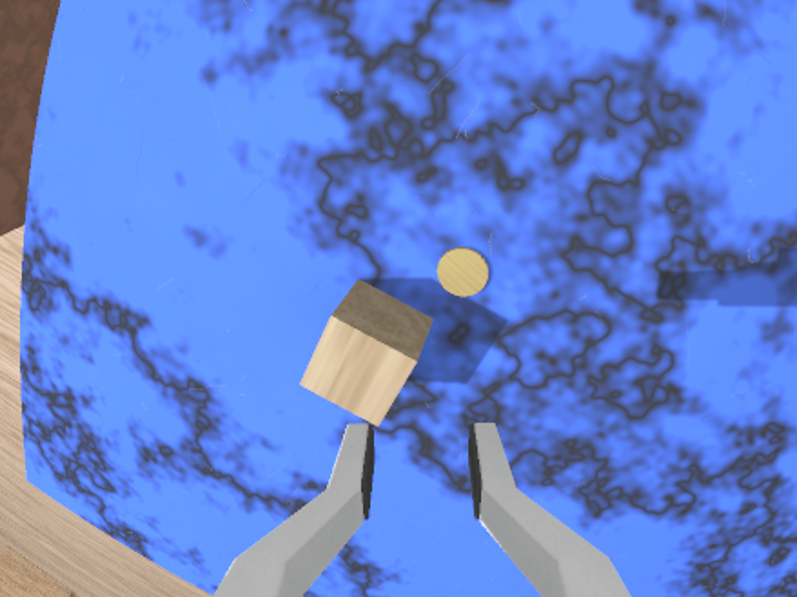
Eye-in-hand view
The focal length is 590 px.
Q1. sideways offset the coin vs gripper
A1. Right: 16 millimeters.

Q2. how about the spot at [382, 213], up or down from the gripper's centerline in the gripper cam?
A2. Up.

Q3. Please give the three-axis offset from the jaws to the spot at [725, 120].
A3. Right: 110 millimeters, then up: 80 millimeters, then forward: 77 millimeters.

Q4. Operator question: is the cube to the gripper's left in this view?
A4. Yes.

